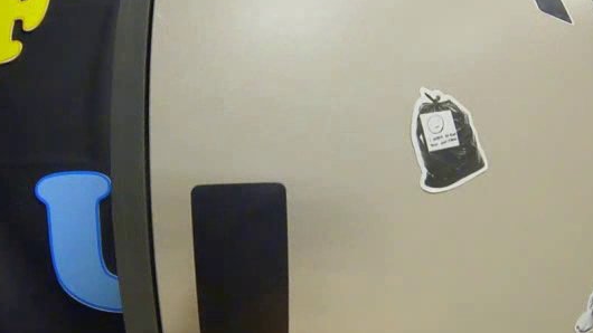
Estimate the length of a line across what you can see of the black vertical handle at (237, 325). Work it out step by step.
Real span ≈ 2.9 cm
Edges: (199, 327), (286, 324)
Apparent span = √((286 − 199)² + (327 − 324)²) = 87 px
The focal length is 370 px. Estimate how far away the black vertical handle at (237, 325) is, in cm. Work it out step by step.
Distance = focal length × real span ÷ apparent span = 370 × 2.9 ÷ 87 = 12.3 cm
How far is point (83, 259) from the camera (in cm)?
61.4
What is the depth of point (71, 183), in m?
0.611
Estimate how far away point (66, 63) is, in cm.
56.9
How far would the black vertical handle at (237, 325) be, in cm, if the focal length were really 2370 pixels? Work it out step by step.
Distance = focal length × real span ÷ apparent span = 2370 × 2.9 ÷ 87 = 79.0 cm
